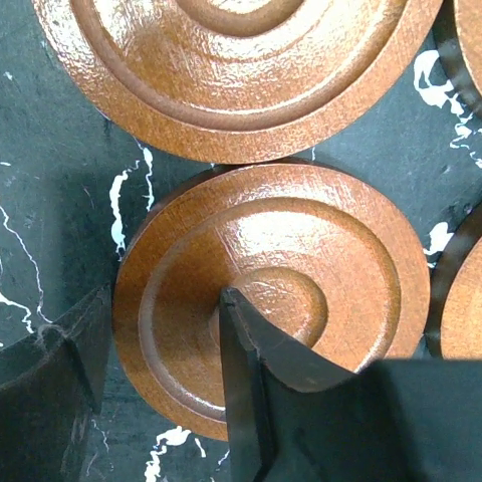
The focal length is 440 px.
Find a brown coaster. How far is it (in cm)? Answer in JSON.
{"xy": [279, 230], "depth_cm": 13.8}
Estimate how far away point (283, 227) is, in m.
0.138
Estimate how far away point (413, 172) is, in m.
0.142
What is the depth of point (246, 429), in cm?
8.0
